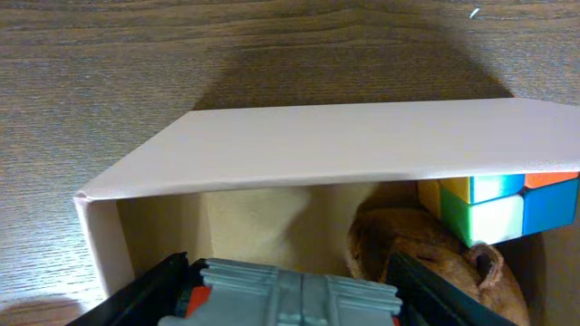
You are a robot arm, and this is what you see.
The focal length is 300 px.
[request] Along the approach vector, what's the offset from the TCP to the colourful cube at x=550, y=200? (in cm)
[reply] 3.8
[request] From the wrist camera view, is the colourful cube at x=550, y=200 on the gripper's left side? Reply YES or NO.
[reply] NO
